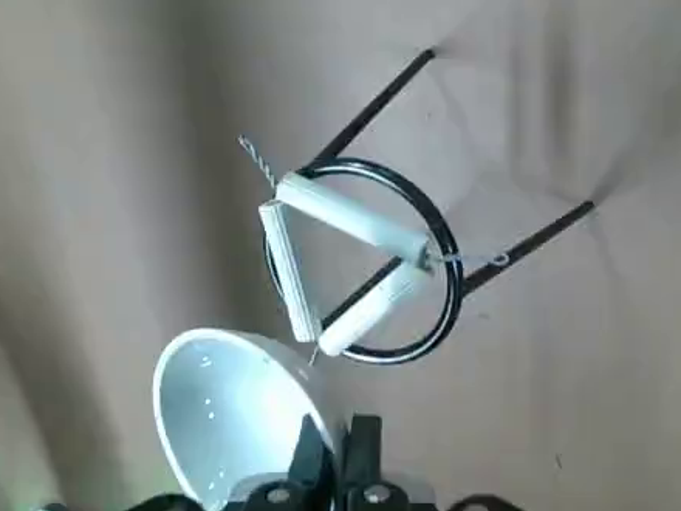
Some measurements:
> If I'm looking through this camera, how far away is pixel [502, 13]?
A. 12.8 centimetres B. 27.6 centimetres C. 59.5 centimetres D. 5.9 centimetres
B.
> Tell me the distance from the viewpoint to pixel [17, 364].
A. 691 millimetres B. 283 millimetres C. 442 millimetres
A.
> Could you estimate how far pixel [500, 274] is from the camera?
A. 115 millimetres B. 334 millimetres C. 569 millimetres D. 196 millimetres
B.
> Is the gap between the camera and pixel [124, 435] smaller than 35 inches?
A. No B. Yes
B.
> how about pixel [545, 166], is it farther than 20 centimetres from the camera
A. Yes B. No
A.
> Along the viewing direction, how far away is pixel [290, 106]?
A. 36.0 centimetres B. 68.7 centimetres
A.
